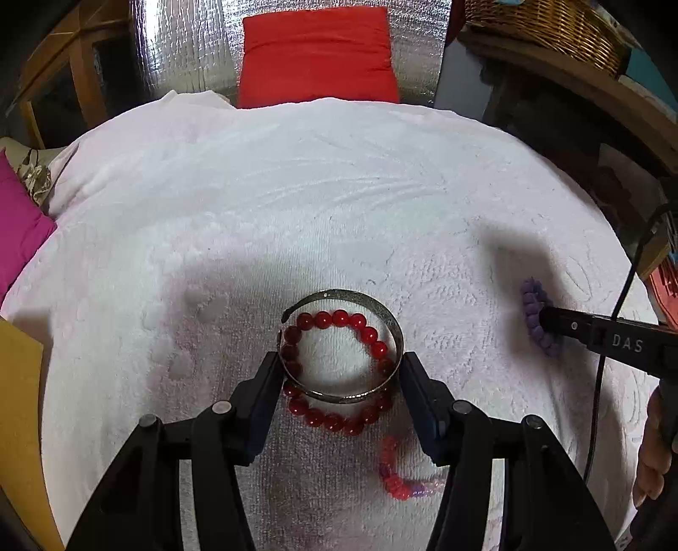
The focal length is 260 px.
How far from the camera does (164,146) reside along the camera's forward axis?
12.17 inches

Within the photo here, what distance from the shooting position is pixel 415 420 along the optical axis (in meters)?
0.09

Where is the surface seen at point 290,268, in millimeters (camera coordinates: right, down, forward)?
(-30, -14, 160)

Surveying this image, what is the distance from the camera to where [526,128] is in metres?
0.59

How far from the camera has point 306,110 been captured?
1.160 feet

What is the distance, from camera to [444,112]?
1.366ft

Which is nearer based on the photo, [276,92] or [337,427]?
[337,427]

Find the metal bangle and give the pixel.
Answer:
(339,339)

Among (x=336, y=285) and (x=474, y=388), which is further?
(x=336, y=285)

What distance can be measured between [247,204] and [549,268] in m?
0.27

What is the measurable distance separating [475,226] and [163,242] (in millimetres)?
259

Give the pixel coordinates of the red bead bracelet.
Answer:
(335, 368)

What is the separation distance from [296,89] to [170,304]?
1.843 feet

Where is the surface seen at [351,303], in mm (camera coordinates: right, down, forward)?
(7, 7, 143)

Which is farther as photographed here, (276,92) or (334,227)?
(276,92)

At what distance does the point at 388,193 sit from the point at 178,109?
0.43m

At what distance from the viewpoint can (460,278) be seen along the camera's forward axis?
161 mm

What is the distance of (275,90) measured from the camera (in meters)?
0.45

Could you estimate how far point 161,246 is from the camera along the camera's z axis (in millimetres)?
174
